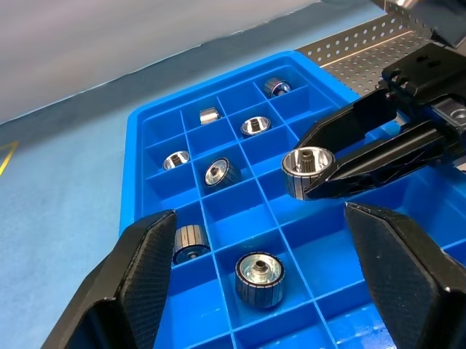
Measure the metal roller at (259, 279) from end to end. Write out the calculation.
Real size ≈ 3.7 cm
Edge pixels: (259, 252), (259, 307)
Size in pixels = 307 − 252 = 55 px
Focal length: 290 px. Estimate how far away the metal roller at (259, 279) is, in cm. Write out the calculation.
Depth = focal length × real size ÷ size in pixels = 290 × 3.7 ÷ 55 = 19.5 cm
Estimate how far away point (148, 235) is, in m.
0.079
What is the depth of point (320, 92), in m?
0.303
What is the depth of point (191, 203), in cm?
24.7
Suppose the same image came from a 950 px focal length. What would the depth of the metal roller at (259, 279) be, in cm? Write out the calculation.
Depth = focal length × real size ÷ size in pixels = 950 × 3.7 ÷ 55 = 63.9 cm
